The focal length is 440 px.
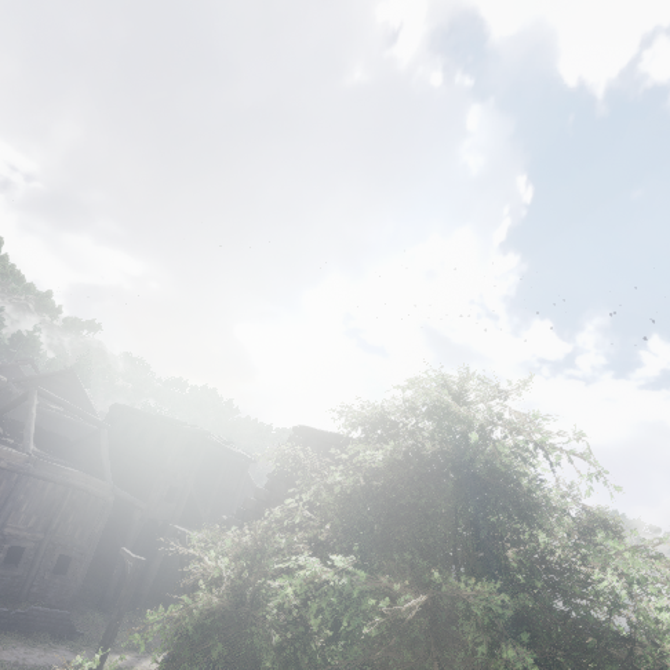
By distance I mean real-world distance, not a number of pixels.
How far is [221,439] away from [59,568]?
41.5ft

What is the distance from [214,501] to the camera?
103 feet

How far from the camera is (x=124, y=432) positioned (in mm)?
29775

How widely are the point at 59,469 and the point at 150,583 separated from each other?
30.6ft

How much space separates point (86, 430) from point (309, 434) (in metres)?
33.2

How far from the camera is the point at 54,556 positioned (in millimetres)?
20254

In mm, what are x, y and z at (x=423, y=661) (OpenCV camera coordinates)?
(710, 2697, 3690)

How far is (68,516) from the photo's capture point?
20826mm

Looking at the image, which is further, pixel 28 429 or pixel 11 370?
pixel 11 370

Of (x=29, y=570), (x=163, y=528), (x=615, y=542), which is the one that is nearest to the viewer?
(x=615, y=542)

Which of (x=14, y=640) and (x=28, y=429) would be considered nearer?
(x=14, y=640)

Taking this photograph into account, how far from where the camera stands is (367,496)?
7.14m

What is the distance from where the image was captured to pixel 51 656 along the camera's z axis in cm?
1539

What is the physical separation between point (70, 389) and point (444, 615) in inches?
1671

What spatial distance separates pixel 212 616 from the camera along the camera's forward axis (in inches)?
209

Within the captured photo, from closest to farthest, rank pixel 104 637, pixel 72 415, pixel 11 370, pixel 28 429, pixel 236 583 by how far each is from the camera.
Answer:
pixel 236 583 < pixel 104 637 < pixel 28 429 < pixel 72 415 < pixel 11 370

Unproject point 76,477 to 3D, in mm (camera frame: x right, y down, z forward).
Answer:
(-13216, 7349, 21196)

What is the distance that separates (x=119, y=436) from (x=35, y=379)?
1269 centimetres

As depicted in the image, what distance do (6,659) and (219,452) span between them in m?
15.7

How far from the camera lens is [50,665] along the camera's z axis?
14.9m

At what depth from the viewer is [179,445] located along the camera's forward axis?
26.7m

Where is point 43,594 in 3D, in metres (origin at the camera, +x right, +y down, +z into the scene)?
(-14.06, 12.58, 19.80)

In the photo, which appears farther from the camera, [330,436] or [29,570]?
[29,570]
